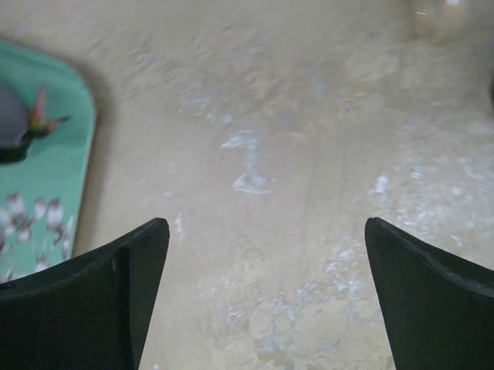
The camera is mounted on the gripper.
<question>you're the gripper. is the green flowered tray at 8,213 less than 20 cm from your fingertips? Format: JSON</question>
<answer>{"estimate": false}</answer>
